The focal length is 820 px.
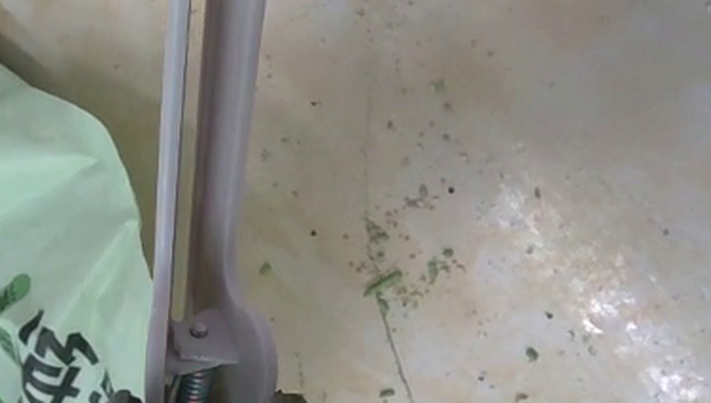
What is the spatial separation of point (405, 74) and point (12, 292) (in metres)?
0.123

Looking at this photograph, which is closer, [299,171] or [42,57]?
[299,171]

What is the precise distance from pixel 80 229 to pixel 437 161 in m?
0.096

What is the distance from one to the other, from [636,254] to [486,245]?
0.033m

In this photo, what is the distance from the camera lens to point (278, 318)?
0.242m

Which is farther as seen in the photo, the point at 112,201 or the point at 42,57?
the point at 42,57

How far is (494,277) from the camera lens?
19.9cm

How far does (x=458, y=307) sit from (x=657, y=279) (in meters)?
0.048

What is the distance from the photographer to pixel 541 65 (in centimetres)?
17.4

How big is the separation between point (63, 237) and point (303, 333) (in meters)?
0.074

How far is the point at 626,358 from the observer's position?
0.623ft

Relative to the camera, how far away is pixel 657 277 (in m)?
0.179

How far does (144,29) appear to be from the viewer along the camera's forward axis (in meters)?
0.222

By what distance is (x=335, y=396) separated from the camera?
0.795ft

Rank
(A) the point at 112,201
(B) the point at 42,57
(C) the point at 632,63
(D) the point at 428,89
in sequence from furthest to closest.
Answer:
(B) the point at 42,57, (A) the point at 112,201, (D) the point at 428,89, (C) the point at 632,63

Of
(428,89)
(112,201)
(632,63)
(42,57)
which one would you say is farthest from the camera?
(42,57)

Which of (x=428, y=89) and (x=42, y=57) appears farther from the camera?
(x=42, y=57)

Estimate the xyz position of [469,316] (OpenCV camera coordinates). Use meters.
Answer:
(0.028, 0.029, 0.207)

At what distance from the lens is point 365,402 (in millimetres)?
237

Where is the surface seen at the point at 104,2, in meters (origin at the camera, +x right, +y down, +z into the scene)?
(-0.069, -0.055, 0.225)

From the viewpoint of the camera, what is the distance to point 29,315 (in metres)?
0.217

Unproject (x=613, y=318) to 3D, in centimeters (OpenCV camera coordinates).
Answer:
(5.7, 2.6, 18.8)

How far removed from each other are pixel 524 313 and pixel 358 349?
0.052 meters
